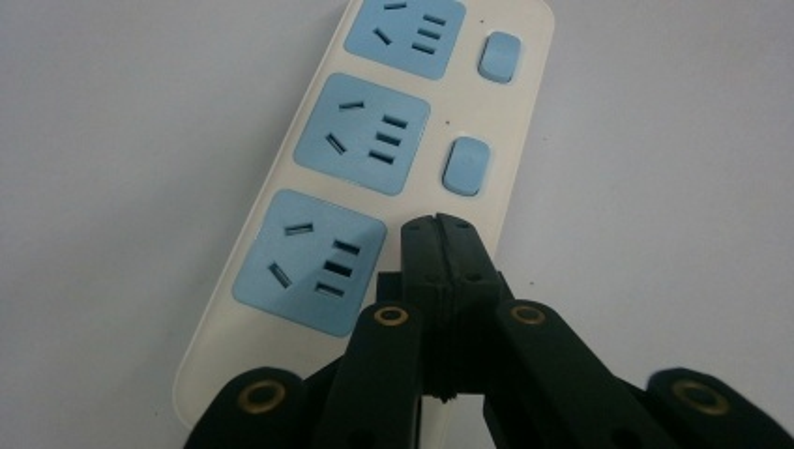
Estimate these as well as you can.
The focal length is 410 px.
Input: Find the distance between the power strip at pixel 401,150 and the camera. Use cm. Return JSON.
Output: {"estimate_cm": 12.5}
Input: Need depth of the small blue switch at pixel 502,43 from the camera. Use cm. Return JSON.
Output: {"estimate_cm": 13.7}
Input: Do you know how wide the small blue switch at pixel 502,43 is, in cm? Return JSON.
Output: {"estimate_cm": 1.1}
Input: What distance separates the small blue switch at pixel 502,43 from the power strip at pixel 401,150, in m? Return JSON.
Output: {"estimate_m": 0.053}
